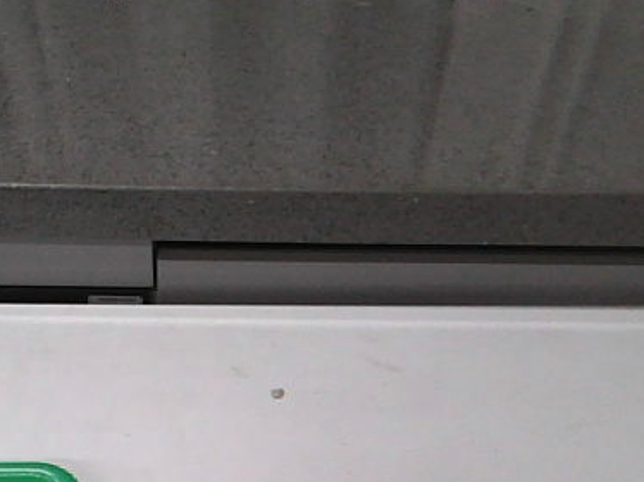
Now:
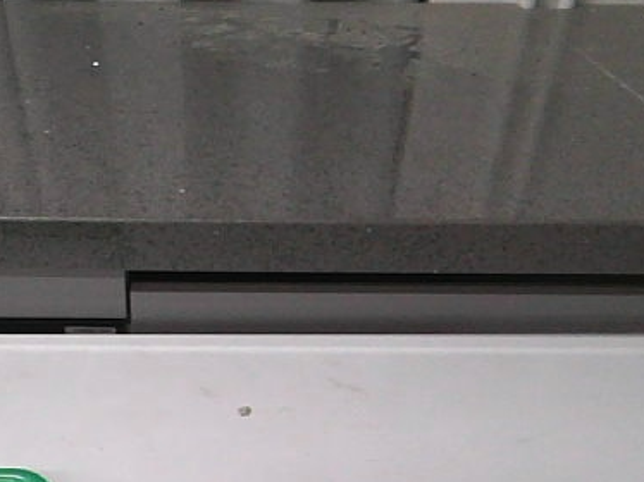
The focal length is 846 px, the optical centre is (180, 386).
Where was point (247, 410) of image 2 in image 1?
[280, 392]
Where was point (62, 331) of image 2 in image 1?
[86, 300]
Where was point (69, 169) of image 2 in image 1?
[93, 125]
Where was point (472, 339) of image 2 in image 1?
[519, 313]
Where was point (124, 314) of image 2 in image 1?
[151, 283]
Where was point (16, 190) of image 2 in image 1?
[36, 150]
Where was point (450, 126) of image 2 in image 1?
[502, 73]
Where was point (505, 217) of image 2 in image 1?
[563, 186]
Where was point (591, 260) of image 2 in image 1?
out of view
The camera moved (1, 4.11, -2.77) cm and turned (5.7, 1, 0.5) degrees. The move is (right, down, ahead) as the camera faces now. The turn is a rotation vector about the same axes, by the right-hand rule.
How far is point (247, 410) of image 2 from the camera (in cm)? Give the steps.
Same point in image 1: (280, 392)
Lens distortion: small
Without the rotation = (280, 392) rotated by (-5.7, -1, -0.5) degrees = (266, 476)
Shift in y = 476 - 410 = 66 px
Pixels from centre = 476 - 386 = 90 px
Depth = (focal length · move down - pixels from centre · move ahead) / shift = (846 · 4.11 - 90 · (-2.77)) / 66 = (3477.06 - (-249.3)) / 66 = 3726.36 / 66 = 56.5 cm
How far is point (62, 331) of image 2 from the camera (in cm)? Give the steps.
Same point in image 1: (86, 300)
Lens distortion: small
Without the rotation = (86, 300) rotated by (-5.7, -1, -0.5) degrees = (71, 385)
Shift in y = 385 - 331 = 54 px
Pixels from centre = 385 - 386 = -1 px
Depth = (focal length · move down - pixels from centre · move ahead) / shift = (846 · 4.11 - (-1) · (-2.77)) / 54 = (3477.06 - 2.77) / 54 = 3474.29 / 54 = 64.3 cm
